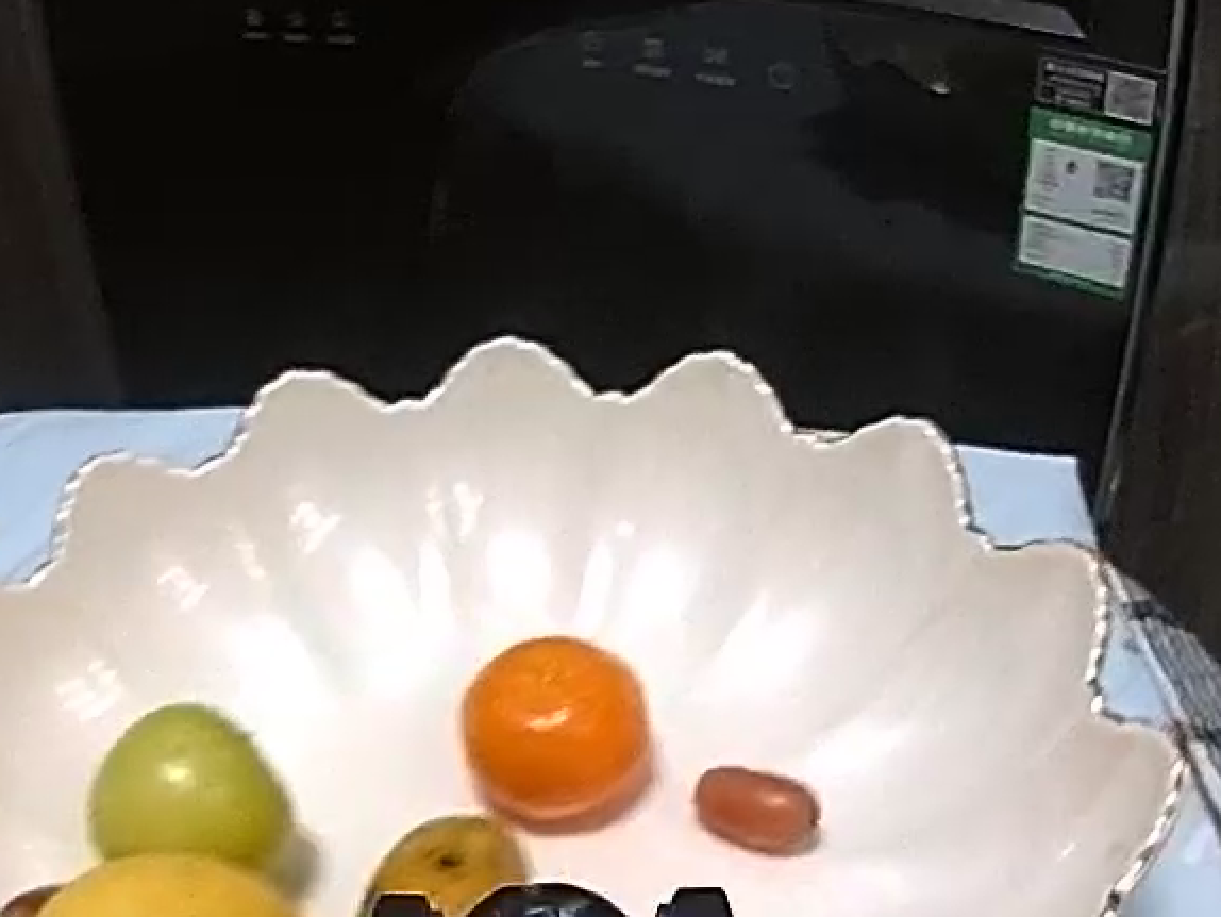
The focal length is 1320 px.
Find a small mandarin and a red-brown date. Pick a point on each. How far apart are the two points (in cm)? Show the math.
Small mandarin: pixel (554, 730), depth ≈ 30.0 cm
Red-brown date: pixel (756, 807), depth ≈ 30.0 cm
Gap in the image plane ≈ 5.0 cm
Depth gap = 30.0 - 30.0 = 0.0 cm
Distance = √(gap in the image plane² + depth gap²) = √(5.0² + 0.0²) = 5.0 cm
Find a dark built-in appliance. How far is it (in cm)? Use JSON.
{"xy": [588, 120], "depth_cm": 52.2}
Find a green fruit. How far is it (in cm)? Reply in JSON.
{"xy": [186, 790], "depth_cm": 27.6}
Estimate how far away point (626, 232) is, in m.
0.545
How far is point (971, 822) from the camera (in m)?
0.282
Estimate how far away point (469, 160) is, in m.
0.568
